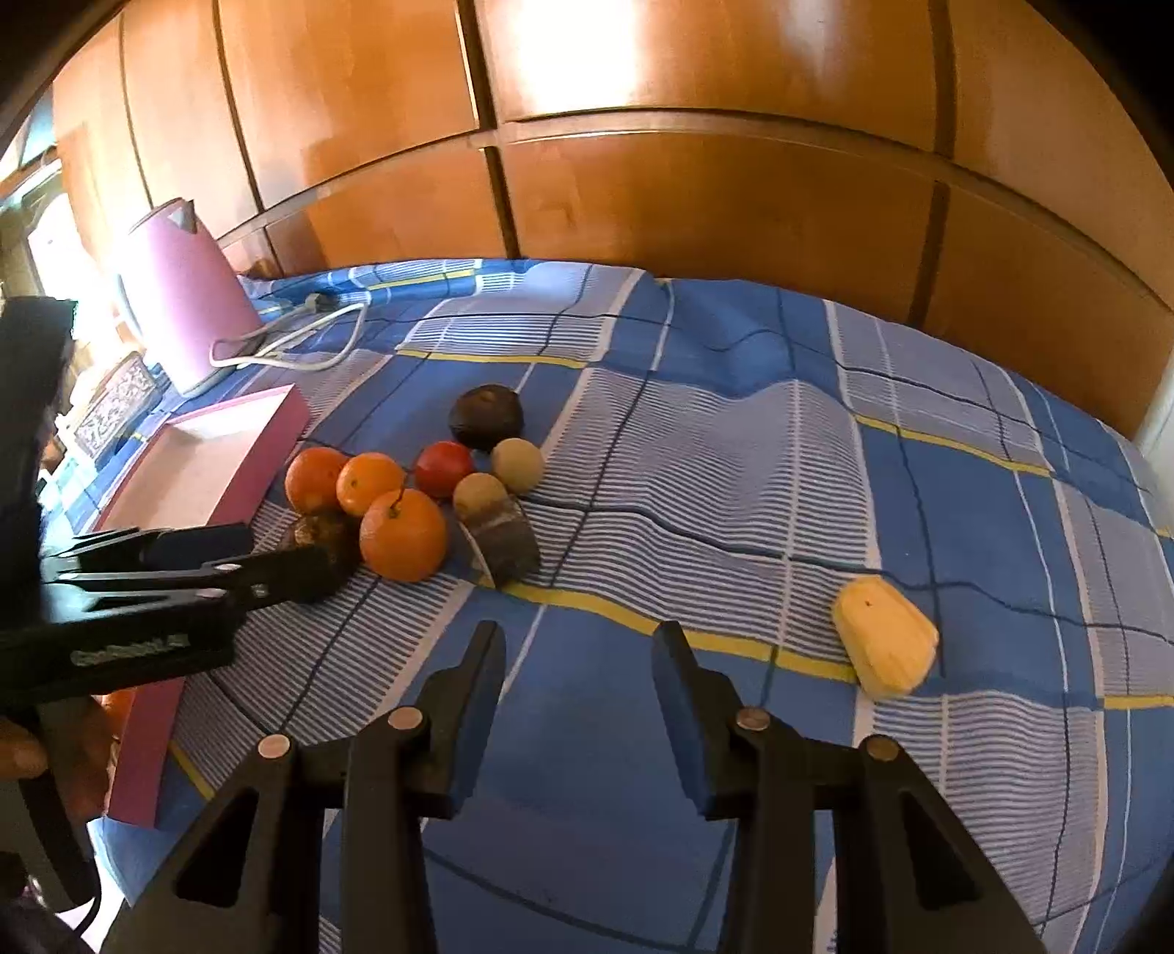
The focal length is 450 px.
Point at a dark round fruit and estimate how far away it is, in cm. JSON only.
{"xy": [486, 415], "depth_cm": 23.5}
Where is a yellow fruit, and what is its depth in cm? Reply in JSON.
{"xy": [890, 641], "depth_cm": 12.7}
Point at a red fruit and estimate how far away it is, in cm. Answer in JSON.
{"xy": [446, 461], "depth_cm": 21.3}
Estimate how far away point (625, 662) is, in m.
0.158
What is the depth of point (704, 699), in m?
0.085
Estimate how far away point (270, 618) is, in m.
0.180
